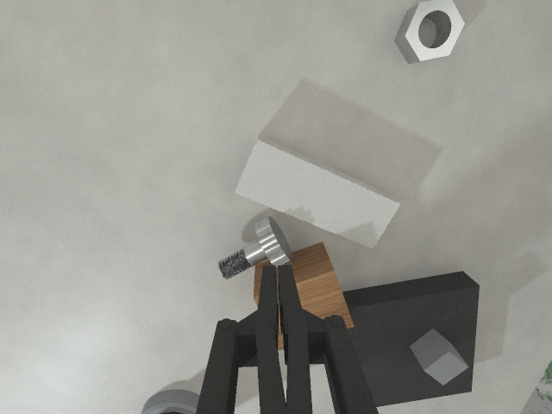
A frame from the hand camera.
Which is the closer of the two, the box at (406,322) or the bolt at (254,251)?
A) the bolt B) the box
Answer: A)
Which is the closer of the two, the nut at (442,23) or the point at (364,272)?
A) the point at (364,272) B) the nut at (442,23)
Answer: B)
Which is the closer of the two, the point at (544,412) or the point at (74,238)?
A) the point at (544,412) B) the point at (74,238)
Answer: B)
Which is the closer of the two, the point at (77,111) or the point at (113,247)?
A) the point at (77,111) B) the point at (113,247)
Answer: A)
